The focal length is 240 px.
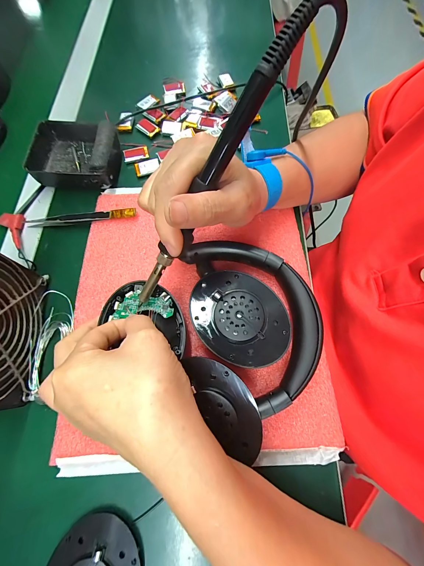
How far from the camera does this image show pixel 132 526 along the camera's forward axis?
0.18 meters

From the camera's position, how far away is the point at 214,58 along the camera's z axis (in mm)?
395

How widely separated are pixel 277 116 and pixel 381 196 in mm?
267

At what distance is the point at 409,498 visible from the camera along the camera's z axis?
14.2 centimetres

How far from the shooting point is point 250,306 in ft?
0.67

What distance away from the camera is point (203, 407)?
16.4cm

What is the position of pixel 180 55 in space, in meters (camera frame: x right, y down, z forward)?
(-0.094, -0.690, 0.726)

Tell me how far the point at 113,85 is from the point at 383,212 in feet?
3.08

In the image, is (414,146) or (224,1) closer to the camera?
(414,146)

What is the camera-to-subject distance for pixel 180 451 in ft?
0.39

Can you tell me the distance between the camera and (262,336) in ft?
0.64

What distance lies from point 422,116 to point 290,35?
14.7 cm

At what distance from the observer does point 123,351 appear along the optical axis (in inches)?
5.67

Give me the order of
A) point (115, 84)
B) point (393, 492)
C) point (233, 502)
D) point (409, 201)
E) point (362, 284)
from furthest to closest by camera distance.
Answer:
point (115, 84) > point (362, 284) > point (409, 201) > point (393, 492) > point (233, 502)

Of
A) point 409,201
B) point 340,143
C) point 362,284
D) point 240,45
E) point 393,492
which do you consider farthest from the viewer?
point 240,45

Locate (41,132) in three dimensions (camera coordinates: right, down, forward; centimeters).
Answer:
(-21.0, -18.5, 29.4)

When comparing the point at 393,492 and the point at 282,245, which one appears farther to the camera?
the point at 282,245

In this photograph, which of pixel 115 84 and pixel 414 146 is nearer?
pixel 414 146

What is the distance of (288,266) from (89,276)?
7.76 inches

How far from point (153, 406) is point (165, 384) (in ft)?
0.04

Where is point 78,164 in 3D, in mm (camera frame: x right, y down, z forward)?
(-169, -149, 303)

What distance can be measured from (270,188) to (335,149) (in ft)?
0.30

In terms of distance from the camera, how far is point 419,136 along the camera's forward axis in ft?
0.62
